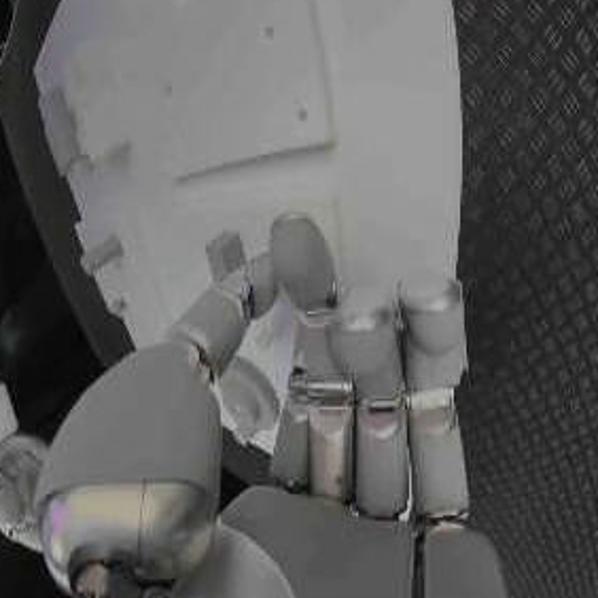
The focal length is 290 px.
Q: depth from camera for point x=58, y=107
Give it in cm.
A: 16.6 centimetres.
Q: please estimate depth for point x=503, y=312
Give it in cm.
A: 11.1 centimetres.
Q: Is it the case that point x=454, y=126 lies farther from the camera than point x=361, y=264? Return a boolean.
A: False
Q: what depth is point x=149, y=323 at
Give it in cm.
A: 27.3 centimetres.
